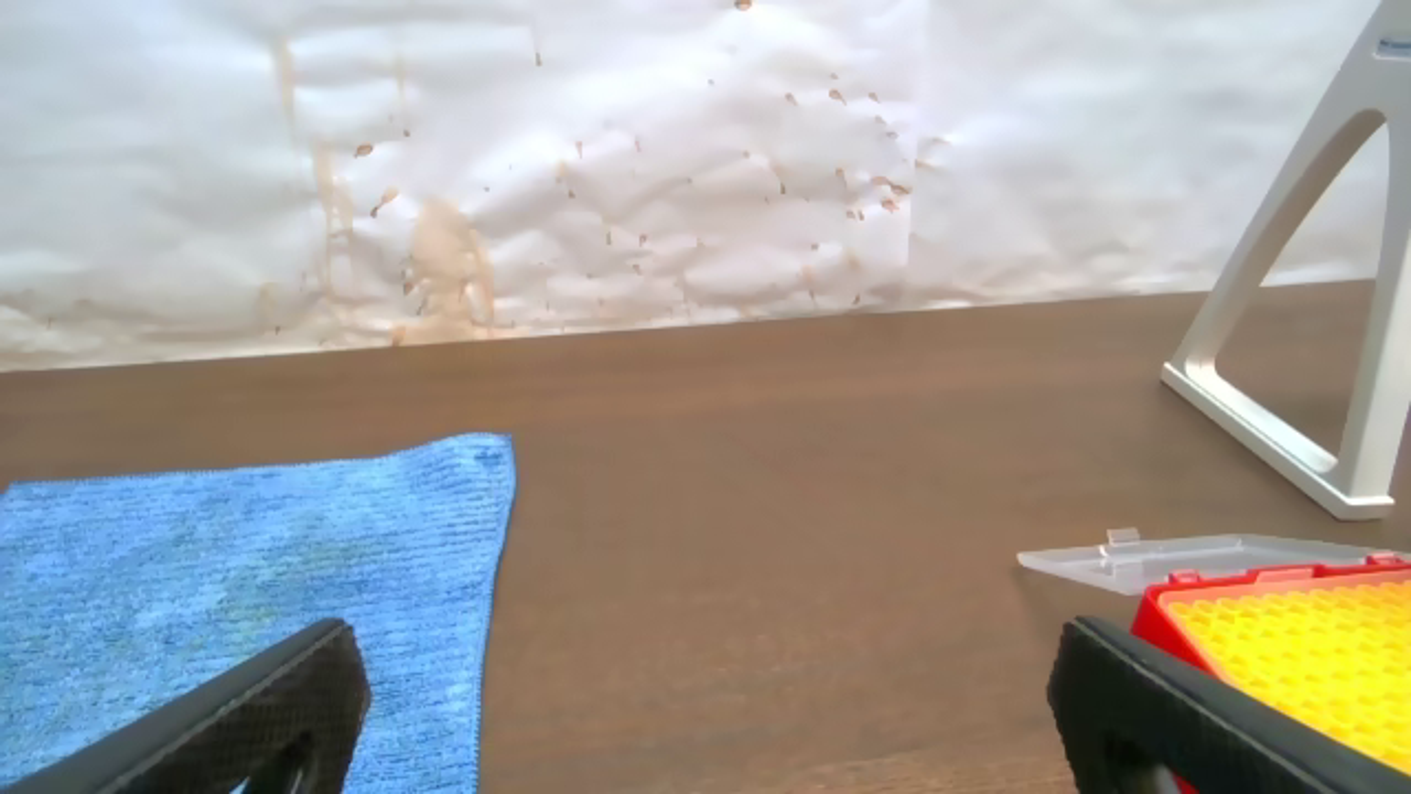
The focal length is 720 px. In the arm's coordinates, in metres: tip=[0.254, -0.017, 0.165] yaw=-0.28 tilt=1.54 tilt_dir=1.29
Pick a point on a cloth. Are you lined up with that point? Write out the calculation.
Cloth: at (168, 570)
Where the gripper would land, going straight down: below the image
Error right in the image ≈ -0.279 m
Error up in the image ≈ 0.190 m
Image right, in the arm's axes = (cos(yaw), sin(yaw)) = (cos(-0.28), sin(-0.28)) = (0.961, -0.276)
Image up, in the arm's axes = (-sin(yaw), cos(yaw)) = (0.276, 0.961)
Move = error right · image right + error up · image up = -0.279 · (0.961, -0.276) + 0.190 · (0.276, 0.961) = (-0.216, 0.260) m
Target = tip + move = (0.254, -0.017) + (-0.216, 0.260) = (0.038, 0.243) m
Length of the move = √((-0.216)² + 0.260²) = 0.338 m
Lined up (within 0.02 m)? 0.338 ≥ 0.02, so no
